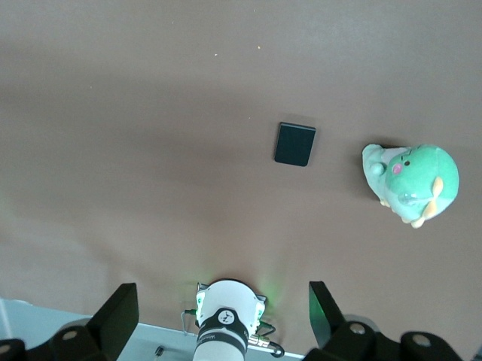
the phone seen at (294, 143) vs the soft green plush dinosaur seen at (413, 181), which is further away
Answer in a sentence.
The more distant is the phone.
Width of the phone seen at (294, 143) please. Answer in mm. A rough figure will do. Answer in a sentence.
I'd say 74 millimetres.
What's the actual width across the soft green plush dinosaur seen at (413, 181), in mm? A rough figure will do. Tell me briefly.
158 millimetres wide.
